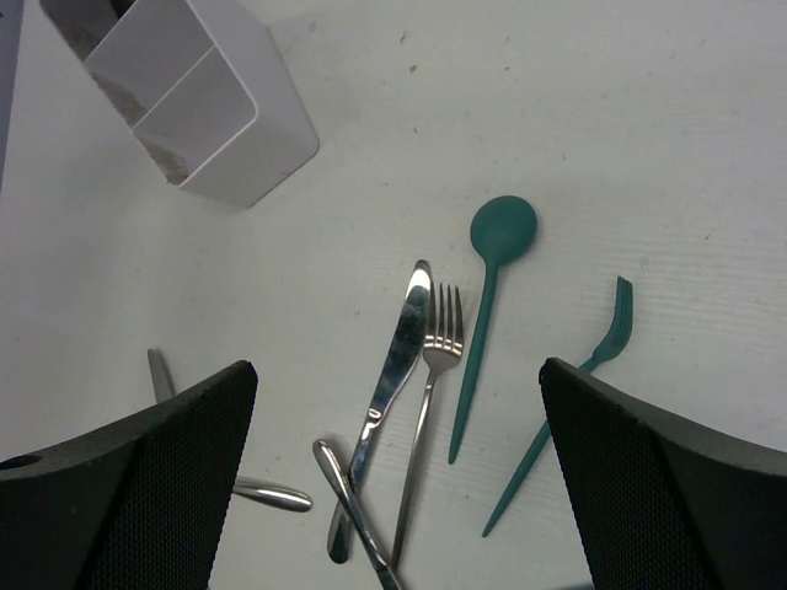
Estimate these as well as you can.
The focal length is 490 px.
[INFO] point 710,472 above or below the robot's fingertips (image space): Below.
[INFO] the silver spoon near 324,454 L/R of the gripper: Left.
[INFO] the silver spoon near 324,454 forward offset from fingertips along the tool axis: 5.7 cm.
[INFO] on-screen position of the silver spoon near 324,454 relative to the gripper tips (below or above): Below.
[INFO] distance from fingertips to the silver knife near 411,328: 18.3 cm.
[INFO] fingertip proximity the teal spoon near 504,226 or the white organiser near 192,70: The teal spoon.
